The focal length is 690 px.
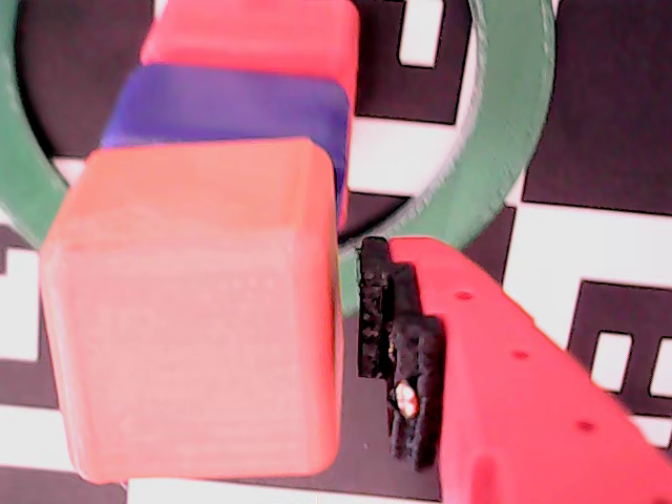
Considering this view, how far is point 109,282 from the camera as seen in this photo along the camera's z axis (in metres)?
0.104

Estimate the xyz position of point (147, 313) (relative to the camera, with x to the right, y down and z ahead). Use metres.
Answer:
(-0.033, 0.010, 0.106)

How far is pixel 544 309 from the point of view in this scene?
208mm

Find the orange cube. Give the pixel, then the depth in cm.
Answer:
[195, 315], 10.6 cm

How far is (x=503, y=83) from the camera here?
7.34 inches

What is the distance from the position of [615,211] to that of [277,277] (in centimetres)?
12.9

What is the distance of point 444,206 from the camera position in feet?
0.650

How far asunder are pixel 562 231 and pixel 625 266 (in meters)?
0.023

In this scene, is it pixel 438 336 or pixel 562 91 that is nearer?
pixel 438 336

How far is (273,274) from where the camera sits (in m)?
0.104

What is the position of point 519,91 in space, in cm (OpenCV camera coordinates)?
(4.3, -4.3, 18.7)

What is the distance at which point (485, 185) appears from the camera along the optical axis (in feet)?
0.643

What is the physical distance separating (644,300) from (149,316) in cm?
15.5

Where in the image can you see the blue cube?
(232, 104)

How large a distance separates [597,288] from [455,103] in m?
0.071

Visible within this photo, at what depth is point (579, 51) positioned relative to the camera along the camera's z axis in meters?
0.183

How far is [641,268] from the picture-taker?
203 millimetres

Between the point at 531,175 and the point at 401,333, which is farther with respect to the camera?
the point at 531,175
